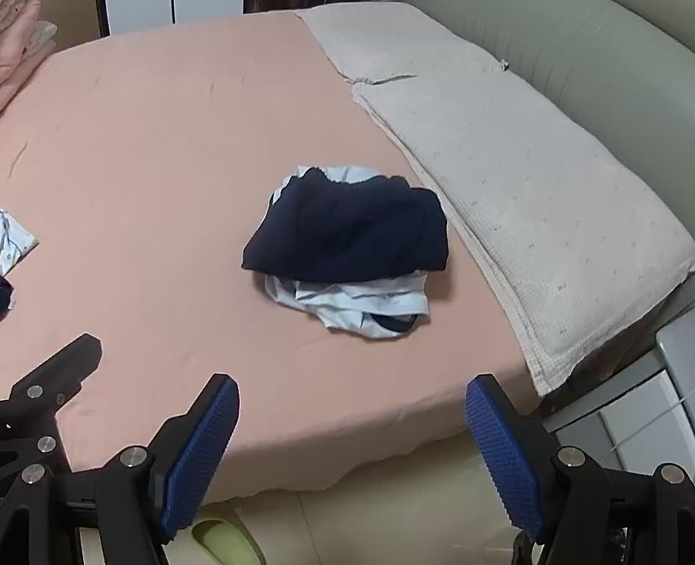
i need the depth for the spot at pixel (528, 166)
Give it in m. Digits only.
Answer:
0.555
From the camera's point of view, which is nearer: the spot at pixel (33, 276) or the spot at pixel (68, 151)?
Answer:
spot at pixel (33, 276)
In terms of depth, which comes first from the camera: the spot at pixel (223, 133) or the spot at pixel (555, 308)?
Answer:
spot at pixel (555, 308)
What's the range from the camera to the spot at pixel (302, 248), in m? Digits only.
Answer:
0.377
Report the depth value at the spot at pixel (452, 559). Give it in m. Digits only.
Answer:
0.590
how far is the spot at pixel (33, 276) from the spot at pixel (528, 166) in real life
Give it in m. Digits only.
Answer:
0.791
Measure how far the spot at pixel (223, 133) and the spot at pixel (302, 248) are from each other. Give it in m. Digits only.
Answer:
0.378
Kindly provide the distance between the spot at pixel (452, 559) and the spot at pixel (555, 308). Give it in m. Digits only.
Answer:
0.555
